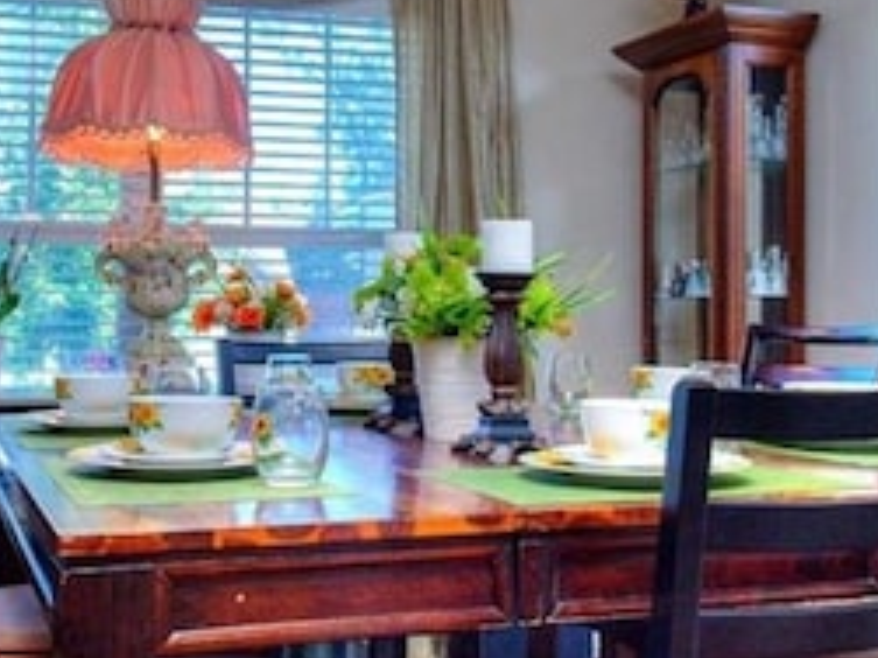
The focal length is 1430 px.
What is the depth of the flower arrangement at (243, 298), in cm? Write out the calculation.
Opposite edges: (191, 309), (309, 313)
Physical span ≈ 29.1 cm
Span in pixels = √((309 − 191)² + (313 − 309)²) = 118 px
Distance from the camera = focal length × physical span / span in pixels = 1430 × 29.1 / 118 = 352.7 cm
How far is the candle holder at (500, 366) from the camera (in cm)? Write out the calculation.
Opposite edges: (522, 272), (491, 462)
Physical span ≈ 26.8 cm
Span in pixels = √((522 − 491)² + (462 − 272)²) = 193 px
Distance from the camera = focal length × physical span / span in pixels = 1430 × 26.8 / 193 = 198.6 cm
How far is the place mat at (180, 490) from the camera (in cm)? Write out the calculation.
Opposite edges: (52, 461), (336, 495)
Physical span ≈ 32.0 cm
Span in pixels = √((336 − 52)² + (495 − 461)²) = 286 px
Distance from the camera = focal length × physical span / span in pixels = 1430 × 32.0 / 286 = 160.0 cm
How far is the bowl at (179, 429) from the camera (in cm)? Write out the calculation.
Opposite edges: (129, 426), (242, 426)
Physical span ≈ 13.8 cm
Span in pixels = 242 − 129 = 113 px
Distance from the camera = focal length × physical span / span in pixels = 1430 × 13.8 / 113 = 174.6 cm
